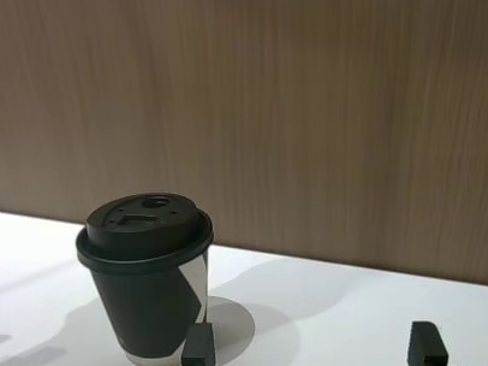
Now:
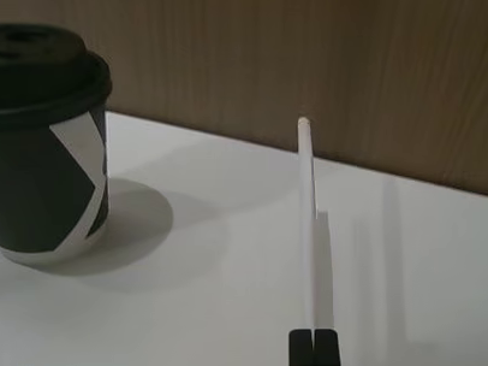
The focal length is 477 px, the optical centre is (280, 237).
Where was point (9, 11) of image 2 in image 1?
[118, 173]
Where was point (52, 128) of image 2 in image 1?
[179, 267]
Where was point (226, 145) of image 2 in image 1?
[287, 262]
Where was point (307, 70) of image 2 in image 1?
[349, 201]
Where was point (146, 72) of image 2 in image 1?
[221, 210]
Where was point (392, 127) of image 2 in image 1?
[422, 239]
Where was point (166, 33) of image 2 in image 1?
[238, 181]
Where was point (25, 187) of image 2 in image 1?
[157, 309]
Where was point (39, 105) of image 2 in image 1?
[172, 253]
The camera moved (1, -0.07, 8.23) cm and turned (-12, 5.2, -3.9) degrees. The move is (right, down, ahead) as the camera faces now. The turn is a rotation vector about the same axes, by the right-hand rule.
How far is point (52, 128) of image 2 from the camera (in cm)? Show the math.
Match in image 1: (179, 267)
Lens distortion: small
Corrected for the turn = (179, 267) rotated by (12, -5.2, 3.9) degrees = (133, 157)
Disparity in x = 133 - 52 = 81 px
Pixels from centre = 133 - 280 = -147 px
Depth = (focal length * move right - pixels from centre * move ahead) / disparity = (477 * 1 - (-147) * 8.23) / 81 = (477 - (-1209.81)) / 81 = 1686.81 / 81 = 20.8 cm
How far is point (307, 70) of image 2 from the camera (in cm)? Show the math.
Match in image 1: (349, 201)
Lens distortion: small
Corrected for the turn = (349, 201) rotated by (12, -5.2, 3.9) degrees = (313, 102)
Disparity in y = 102 - 70 = 32 px
Pixels from centre = 102 - 237 = -135 px
Depth = (focal length * move down - pixels from centre * move ahead) / disparity = (477 * (-0.07) - (-135) * 8.23) / 32 = (-33.39 - (-1111.05)) / 32 = 1077.66 / 32 = 33.7 cm
